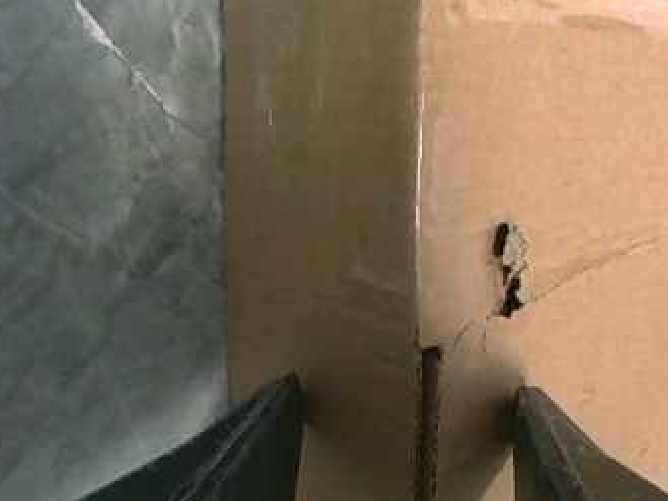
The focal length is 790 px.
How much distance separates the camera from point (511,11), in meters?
About 0.126 meters.
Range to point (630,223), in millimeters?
The camera is 154 millimeters from point (630,223).
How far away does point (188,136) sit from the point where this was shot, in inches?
Depth: 6.5 inches.
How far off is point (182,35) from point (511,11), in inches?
Close to 2.7 inches.
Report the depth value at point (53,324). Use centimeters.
The camera is 15.5 centimeters from point (53,324).
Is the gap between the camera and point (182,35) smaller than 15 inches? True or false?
True
